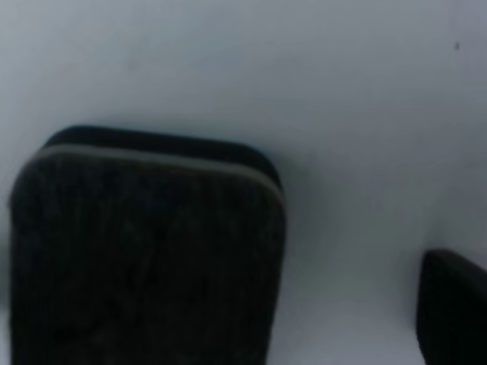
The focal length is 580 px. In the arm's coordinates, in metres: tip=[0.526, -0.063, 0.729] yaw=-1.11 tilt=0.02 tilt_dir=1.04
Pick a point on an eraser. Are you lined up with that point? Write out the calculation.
Eraser: at (148, 249)
Spot straight below the gripper: (202, 286)
Gap right in the picture ~ -0.010 m
Gap up in the picture ~ 0.014 m
Picture right, in the arm's axes = (cos(yaw), sin(yaw)) = (cos(-1.11), sin(-1.11)) = (0.445, -0.896)
Picture up, in the arm's axes = (-sin(yaw), cos(yaw)) = (0.896, 0.445)
Move = gap right * picture right + gap up * picture up = -0.010 * (0.445, -0.896) + 0.014 * (0.896, 0.445) = (0.008, 0.015) m
Target = tip + move = (0.526, -0.063) + (0.008, 0.015) = (0.534, -0.048) m
Distance to move = sqrt(0.008**2 + 0.015**2) = 0.017 m
Lined up (within 0.02 m)? 0.017 < 0.02, so yes
